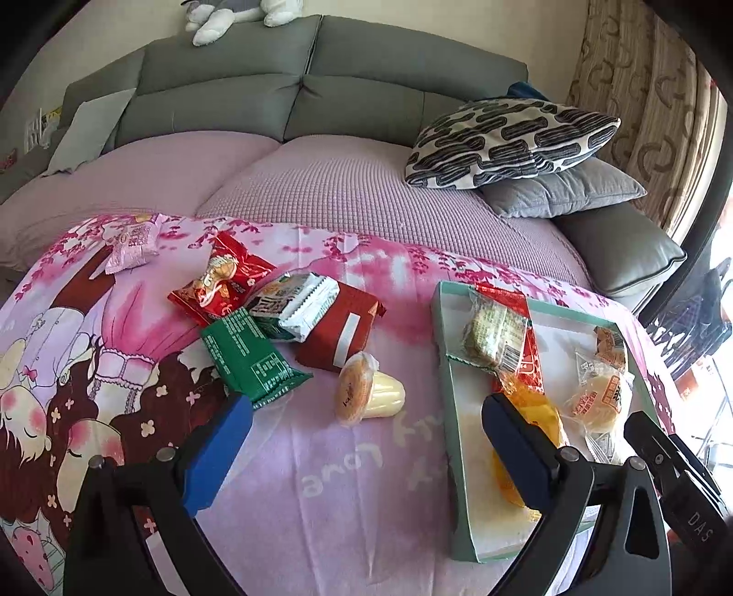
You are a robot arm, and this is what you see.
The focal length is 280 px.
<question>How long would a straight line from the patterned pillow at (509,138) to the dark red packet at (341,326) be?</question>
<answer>approximately 42.7 cm</answer>
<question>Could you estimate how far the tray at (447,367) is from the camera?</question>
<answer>approximately 19.2 cm</answer>
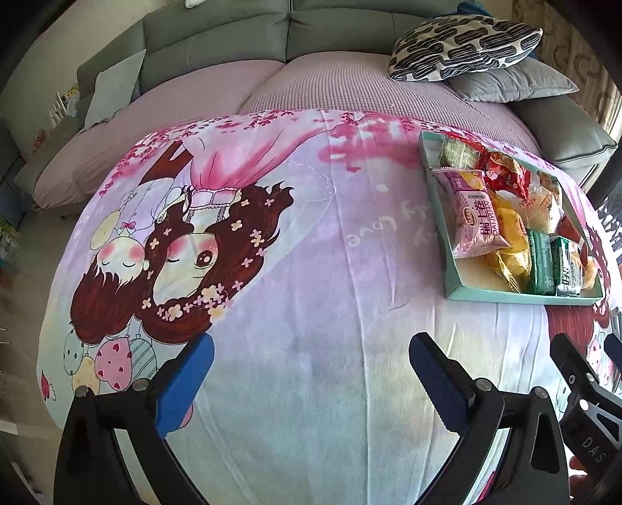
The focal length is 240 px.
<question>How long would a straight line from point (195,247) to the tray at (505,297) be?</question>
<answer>approximately 31.2 cm</answer>
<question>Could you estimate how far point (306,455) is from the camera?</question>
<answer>approximately 14.0 cm</answer>
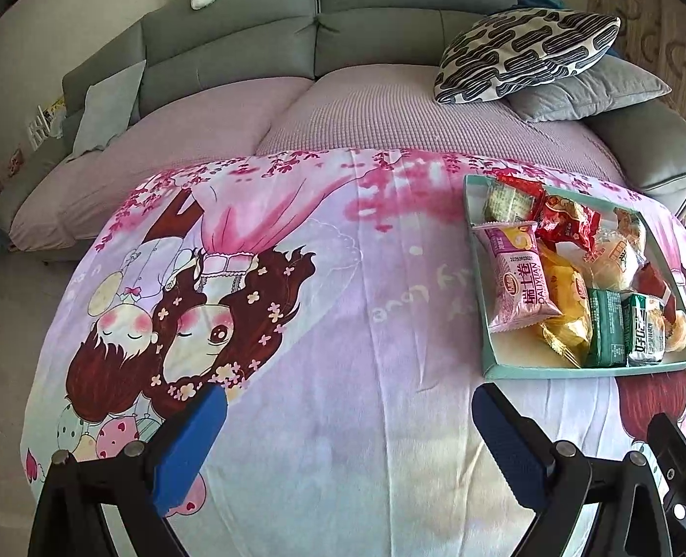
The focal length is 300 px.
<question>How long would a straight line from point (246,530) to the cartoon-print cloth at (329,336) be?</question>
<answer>approximately 17.6 cm</answer>
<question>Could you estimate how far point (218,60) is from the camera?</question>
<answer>approximately 77.4 cm</answer>
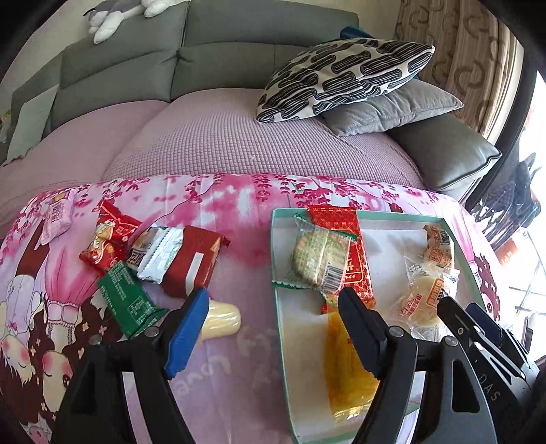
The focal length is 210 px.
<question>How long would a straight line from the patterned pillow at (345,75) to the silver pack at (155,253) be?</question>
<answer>approximately 43.1 cm</answer>
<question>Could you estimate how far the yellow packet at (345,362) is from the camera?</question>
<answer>approximately 12.7 cm</answer>
